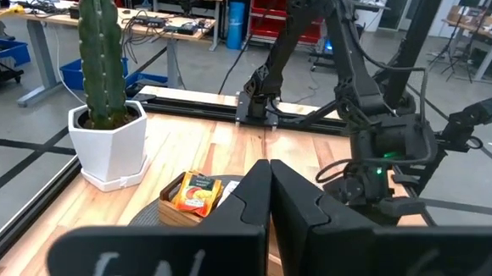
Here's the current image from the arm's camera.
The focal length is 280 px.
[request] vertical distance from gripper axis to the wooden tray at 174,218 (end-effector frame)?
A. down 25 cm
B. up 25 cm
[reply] A
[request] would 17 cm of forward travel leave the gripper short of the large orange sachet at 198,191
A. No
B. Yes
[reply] B
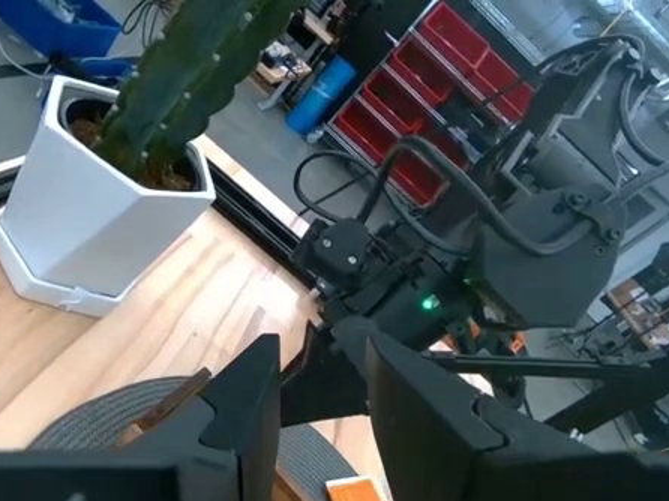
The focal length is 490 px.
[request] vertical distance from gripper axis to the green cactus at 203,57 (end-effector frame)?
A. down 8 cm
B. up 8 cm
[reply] B
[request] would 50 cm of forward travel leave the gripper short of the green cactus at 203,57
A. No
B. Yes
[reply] A
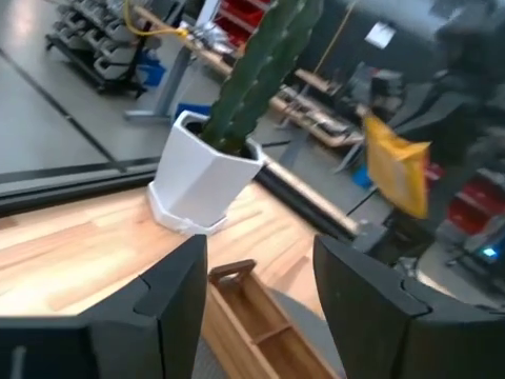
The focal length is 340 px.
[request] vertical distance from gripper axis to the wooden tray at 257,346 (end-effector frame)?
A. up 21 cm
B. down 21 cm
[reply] B
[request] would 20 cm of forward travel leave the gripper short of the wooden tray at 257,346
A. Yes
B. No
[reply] B
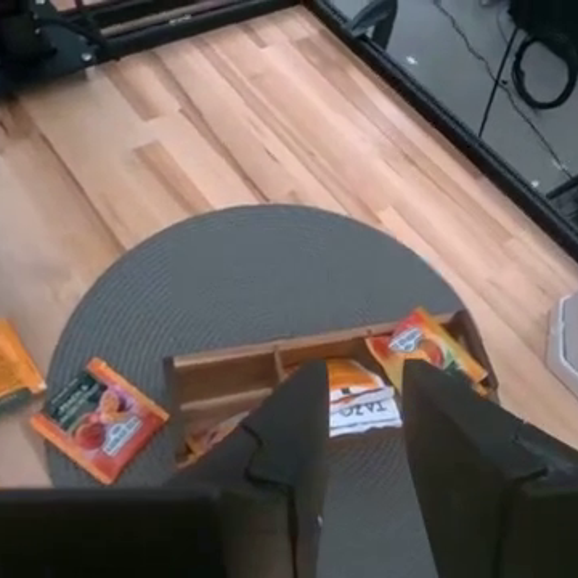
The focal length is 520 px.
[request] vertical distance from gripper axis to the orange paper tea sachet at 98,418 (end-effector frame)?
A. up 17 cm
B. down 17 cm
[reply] B
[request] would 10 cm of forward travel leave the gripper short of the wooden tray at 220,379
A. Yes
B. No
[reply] A
